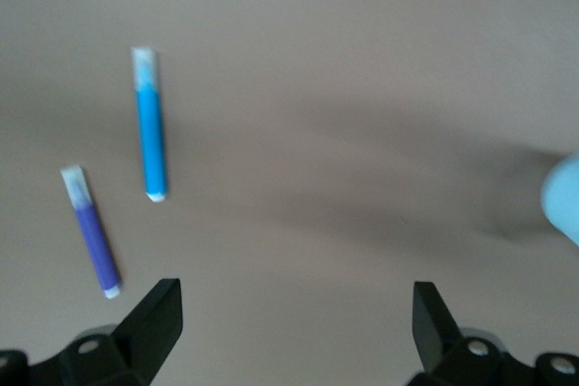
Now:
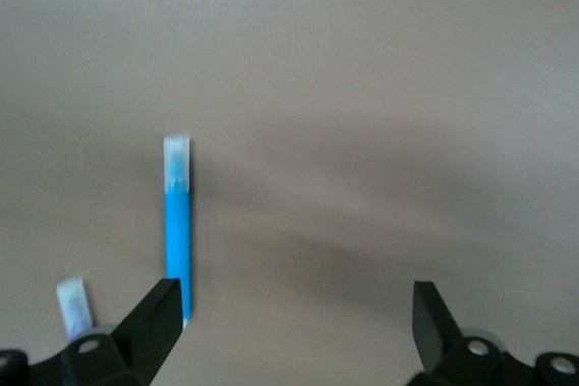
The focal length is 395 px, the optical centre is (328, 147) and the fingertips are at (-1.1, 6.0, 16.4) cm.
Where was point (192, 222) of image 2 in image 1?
[162, 120]
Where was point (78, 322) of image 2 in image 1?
[80, 197]
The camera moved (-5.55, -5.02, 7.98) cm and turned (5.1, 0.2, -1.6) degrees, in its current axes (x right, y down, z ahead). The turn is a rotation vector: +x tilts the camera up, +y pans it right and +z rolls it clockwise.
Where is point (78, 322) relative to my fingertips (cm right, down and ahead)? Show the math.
In image 1: (80, 197)
Lens distortion: small
Without the rotation = (80, 197) rotated by (-5.1, -0.2, 1.6) degrees = (73, 226)
Parallax in y = 226 - 322 = -96 px
Pixels from centre = 226 - 147 = 79 px
Depth = (focal length * move down - pixels from centre * move ahead) / parallax = (395 * (-5.02) - 79 * 7.98) / (-96) = (-1982.9 - 630.42) / (-96) = -2613.32 / (-96) = 27.2 cm
Right of the camera: about -17.4 cm
Down from the camera: about 12.2 cm
From the fingertips = (right, down, depth) - fingertips = (-17.4, 12.2, 27.2) - (-1.1, 6.0, 16.4) = (-16.3, 6.2, 10.8) cm
Between the fingers? no
